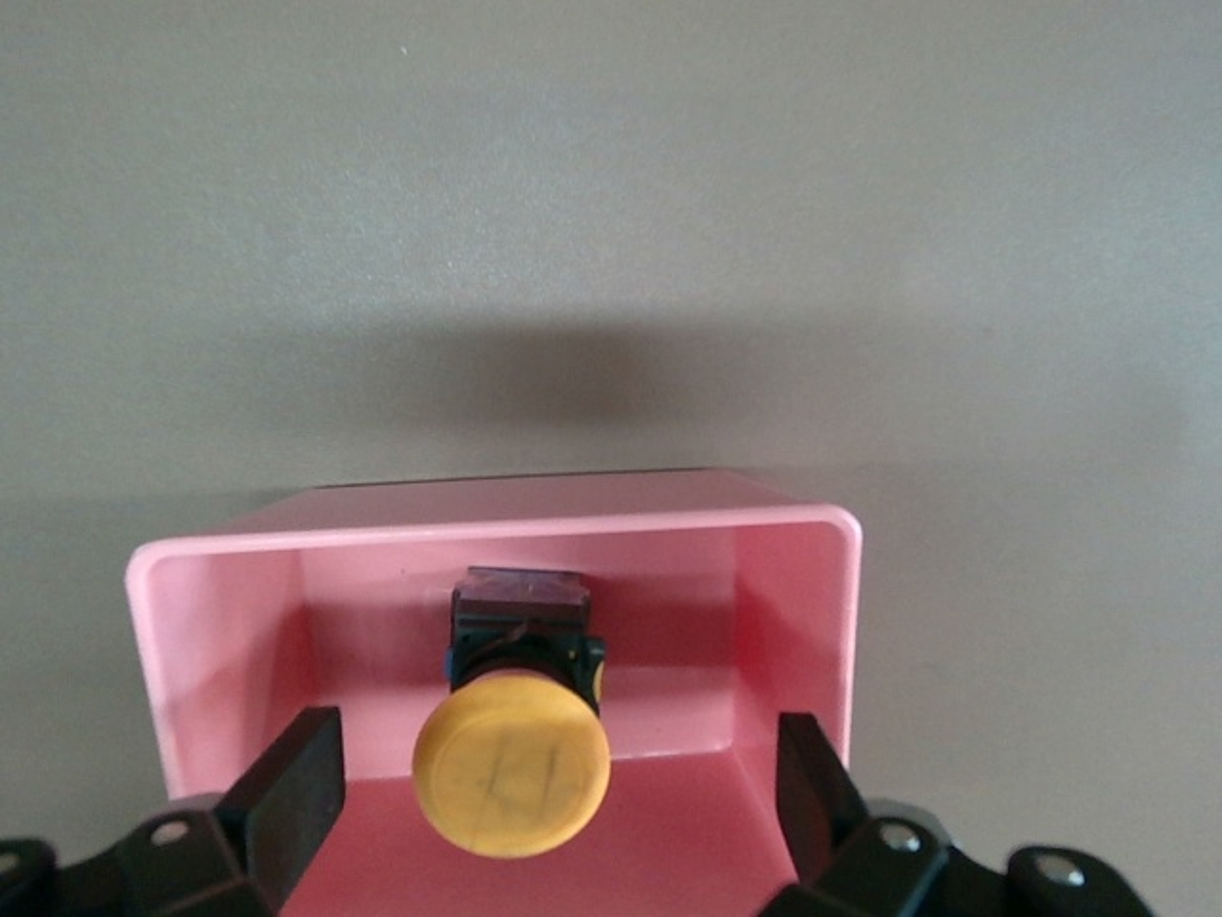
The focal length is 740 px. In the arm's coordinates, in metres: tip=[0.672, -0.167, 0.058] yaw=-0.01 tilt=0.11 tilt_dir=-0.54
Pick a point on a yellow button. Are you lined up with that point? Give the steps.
Yellow button: at (512, 767)
Spot straight below the gripper: (567, 730)
Offset right in the image ~ -0.012 m
Offset up in the image ~ 0.005 m (measured in the arm's xy plane; from this camera angle, the point appears below the landing spot)
Image right, in the arm's axes = (cos(yaw), sin(yaw)) = (cos(-0.01), sin(-0.01)) = (1.000, -0.010)
Image up, in the arm's axes = (-sin(yaw), cos(yaw)) = (0.010, 1.000)
Move = offset right * image right + offset up * image up = -0.012 * (1.000, -0.010) + 0.005 * (0.010, 1.000) = (-0.012, 0.005) m
New position = tip + move = (0.672, -0.167) + (-0.012, 0.005) = (0.660, -0.162) m
Distance to move = sqrt((-0.012)**2 + 0.005**2) = 0.013 m
Lined up (within 0.02 m)? 0.013 < 0.02, so yes
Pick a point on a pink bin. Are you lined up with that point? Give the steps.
Pink bin: at (802, 612)
Spot straight below the gripper: (567, 730)
Offset right in the image ~ 0.058 m
Offset up in the image ~ 0.020 m
Image right, in the arm's axes = (cos(yaw), sin(yaw)) = (cos(-0.01), sin(-0.01)) = (1.000, -0.010)
Image up, in the arm's axes = (-sin(yaw), cos(yaw)) = (0.010, 1.000)
Move = offset right * image right + offset up * image up = 0.058 * (1.000, -0.010) + 0.020 * (0.010, 1.000) = (0.058, 0.019) m
New position = tip + move = (0.672, -0.167) + (0.058, 0.019) = (0.730, -0.148) m
Distance to move = sqrt(0.058**2 + 0.019**2) = 0.061 m
Lined up (within 0.02 m)? 0.061 >= 0.02, so no
